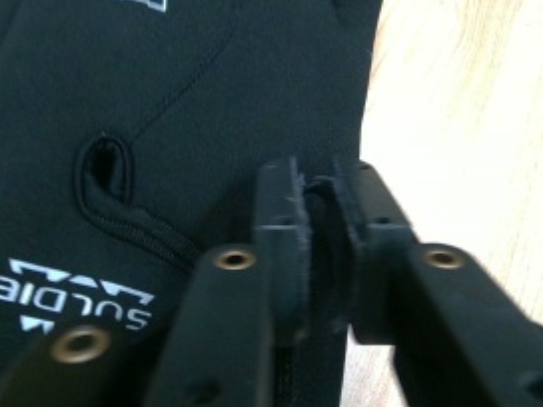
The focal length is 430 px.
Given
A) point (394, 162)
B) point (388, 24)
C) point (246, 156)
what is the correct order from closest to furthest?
point (246, 156) < point (394, 162) < point (388, 24)

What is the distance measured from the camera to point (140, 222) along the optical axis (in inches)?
3.97

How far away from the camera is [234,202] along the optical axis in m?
0.11

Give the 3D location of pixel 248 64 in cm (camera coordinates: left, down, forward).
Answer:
(0.7, -4.0, 12.5)

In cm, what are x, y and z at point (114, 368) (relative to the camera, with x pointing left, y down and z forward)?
(2.0, 2.1, 5.6)

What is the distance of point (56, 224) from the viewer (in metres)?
0.10

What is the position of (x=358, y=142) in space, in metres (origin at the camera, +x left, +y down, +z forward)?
(-0.028, -0.019, 0.137)

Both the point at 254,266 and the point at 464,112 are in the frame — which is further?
the point at 464,112

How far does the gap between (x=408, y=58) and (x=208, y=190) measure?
0.332ft

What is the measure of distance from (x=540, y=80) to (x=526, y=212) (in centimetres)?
6.5

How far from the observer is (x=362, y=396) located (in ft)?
0.39

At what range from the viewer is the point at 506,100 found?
0.562 ft

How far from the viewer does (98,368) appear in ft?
0.18

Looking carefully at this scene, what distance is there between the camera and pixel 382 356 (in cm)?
12.3

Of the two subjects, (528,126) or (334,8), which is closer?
(334,8)

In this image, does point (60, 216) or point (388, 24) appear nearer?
point (60, 216)

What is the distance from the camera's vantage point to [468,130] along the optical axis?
0.526ft

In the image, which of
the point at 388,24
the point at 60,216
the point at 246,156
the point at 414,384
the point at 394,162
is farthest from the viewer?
the point at 388,24

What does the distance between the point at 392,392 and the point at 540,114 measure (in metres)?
0.13

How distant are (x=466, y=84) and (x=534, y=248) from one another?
67mm

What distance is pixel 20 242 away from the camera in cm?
9.2

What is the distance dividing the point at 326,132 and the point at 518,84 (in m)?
0.10

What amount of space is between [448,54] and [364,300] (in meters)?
0.13
